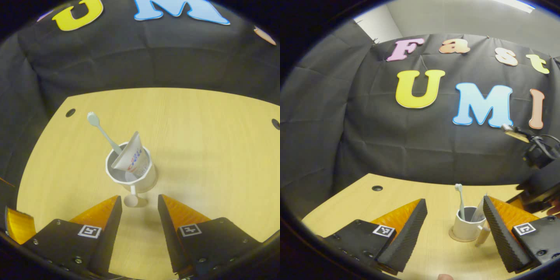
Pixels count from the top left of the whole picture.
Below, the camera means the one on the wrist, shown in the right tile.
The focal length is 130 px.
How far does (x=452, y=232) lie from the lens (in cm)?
29.1

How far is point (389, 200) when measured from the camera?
1.639 ft

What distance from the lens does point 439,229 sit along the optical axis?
30.8cm

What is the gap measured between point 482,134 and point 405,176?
0.616 metres

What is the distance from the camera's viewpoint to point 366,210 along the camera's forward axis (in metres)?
0.395

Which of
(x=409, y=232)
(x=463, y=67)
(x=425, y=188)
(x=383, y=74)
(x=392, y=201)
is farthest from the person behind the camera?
(x=383, y=74)

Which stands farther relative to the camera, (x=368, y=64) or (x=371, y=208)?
(x=368, y=64)

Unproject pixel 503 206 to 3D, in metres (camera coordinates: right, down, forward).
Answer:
(0.079, 0.080, 0.088)

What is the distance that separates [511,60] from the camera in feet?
2.005

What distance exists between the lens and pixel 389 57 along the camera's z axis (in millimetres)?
870

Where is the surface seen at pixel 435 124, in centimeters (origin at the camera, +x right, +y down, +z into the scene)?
(9.8, -11.1, 78.0)

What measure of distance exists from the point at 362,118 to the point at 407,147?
45.7 cm

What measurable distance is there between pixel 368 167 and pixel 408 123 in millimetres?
492

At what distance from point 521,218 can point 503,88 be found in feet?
3.056

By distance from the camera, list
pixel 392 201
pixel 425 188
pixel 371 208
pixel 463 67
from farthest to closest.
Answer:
pixel 463 67 > pixel 425 188 > pixel 392 201 > pixel 371 208

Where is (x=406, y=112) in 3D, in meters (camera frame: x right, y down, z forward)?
(-0.100, -0.210, 0.822)

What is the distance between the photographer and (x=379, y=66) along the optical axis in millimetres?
887

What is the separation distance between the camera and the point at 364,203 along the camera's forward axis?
44.2cm

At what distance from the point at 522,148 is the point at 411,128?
79.2 centimetres

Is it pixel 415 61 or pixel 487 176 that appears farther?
pixel 415 61

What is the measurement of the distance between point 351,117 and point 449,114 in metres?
0.800

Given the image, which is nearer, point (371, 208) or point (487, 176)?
point (371, 208)

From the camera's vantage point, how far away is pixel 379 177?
0.761m
